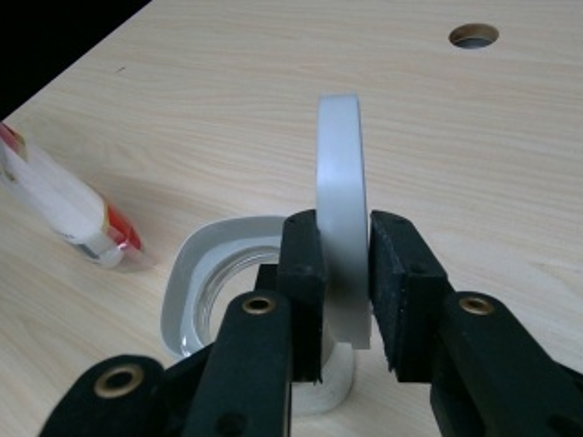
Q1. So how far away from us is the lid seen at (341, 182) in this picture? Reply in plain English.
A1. 3.7 inches.

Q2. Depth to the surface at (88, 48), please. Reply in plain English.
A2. Around 27.7 inches.

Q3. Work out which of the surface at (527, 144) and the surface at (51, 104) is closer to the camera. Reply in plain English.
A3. The surface at (527, 144) is closer.

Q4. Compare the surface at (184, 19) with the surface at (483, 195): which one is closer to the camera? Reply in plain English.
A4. The surface at (483, 195) is nearer the lens.

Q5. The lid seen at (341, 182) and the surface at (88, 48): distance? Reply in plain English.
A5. Looks like 30.2 inches.

